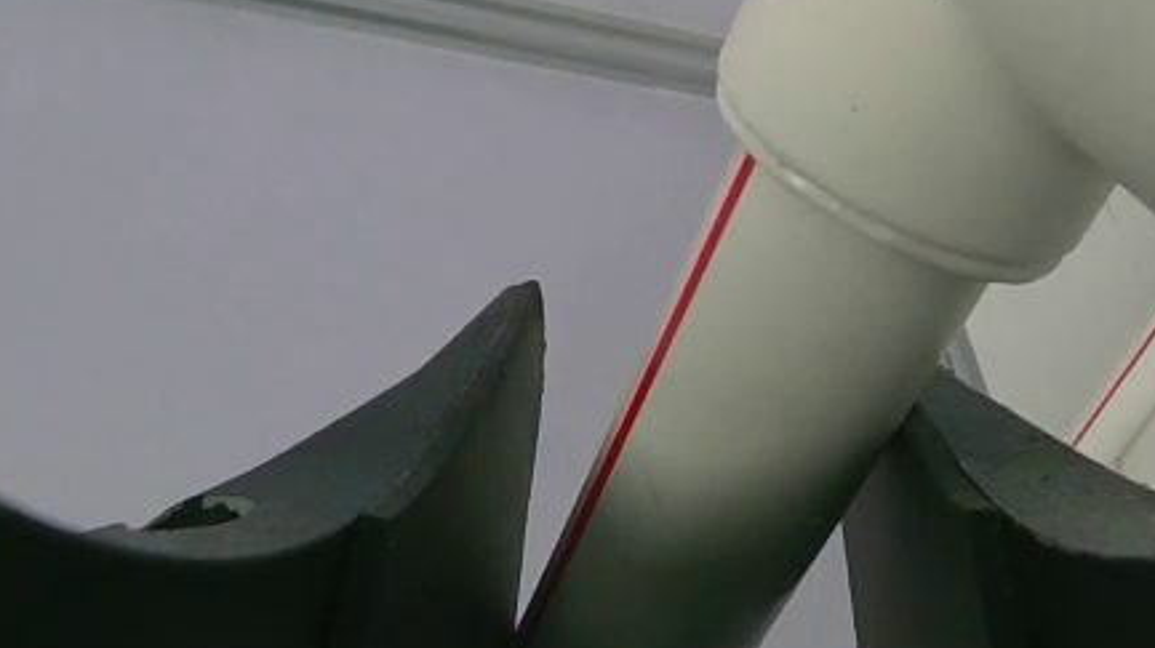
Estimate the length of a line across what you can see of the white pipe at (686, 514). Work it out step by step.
True size ~ 2.4 cm
Opposite edges: (598, 467), (800, 576)
Apparent size = sqrt((800 - 598)**2 + (576 - 467)**2) = 230 px
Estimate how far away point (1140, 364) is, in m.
0.49
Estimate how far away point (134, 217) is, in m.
0.47
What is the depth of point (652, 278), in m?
0.61
